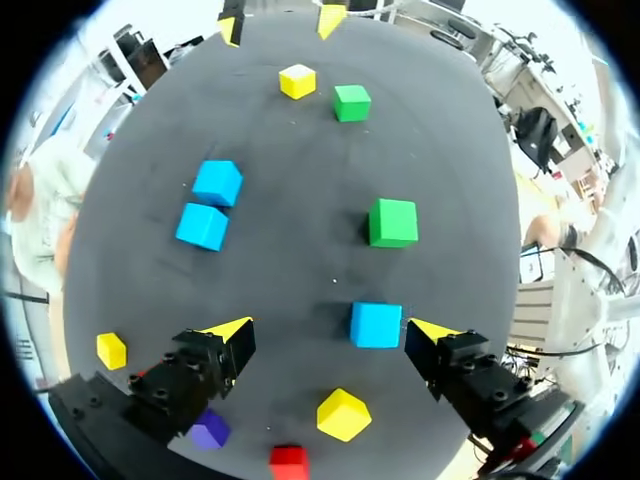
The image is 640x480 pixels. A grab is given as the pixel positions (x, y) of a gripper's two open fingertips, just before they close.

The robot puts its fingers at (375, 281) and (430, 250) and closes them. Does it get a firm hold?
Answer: No

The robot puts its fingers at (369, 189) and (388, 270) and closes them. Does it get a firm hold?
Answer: Yes

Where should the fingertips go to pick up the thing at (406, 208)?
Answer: [[351, 232], [421, 224]]

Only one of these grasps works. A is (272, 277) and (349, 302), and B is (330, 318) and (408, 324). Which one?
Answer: B

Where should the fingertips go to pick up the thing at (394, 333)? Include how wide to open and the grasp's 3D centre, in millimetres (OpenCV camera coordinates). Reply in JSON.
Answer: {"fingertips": [[337, 319], [402, 321]], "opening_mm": 52, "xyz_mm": [32, 59, 151]}

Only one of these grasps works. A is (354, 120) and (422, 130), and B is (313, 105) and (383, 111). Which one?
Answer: B

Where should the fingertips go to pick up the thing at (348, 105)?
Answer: [[325, 110], [373, 108]]

